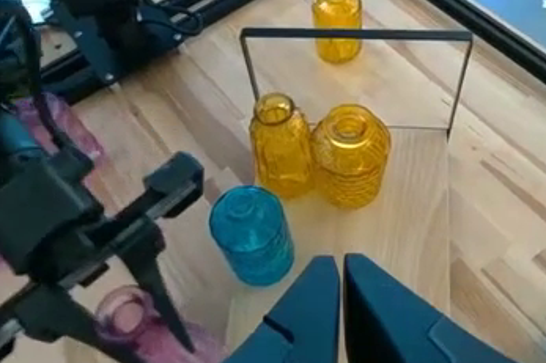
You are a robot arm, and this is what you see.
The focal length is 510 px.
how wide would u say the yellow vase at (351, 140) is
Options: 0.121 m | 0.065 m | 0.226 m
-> 0.065 m
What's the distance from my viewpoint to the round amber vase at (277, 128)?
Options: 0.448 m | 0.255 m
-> 0.448 m
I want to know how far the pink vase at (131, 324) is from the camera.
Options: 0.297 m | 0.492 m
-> 0.297 m
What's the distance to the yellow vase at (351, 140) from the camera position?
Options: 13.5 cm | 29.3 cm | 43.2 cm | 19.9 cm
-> 43.2 cm
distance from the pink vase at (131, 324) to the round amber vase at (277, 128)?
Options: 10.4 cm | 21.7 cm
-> 21.7 cm
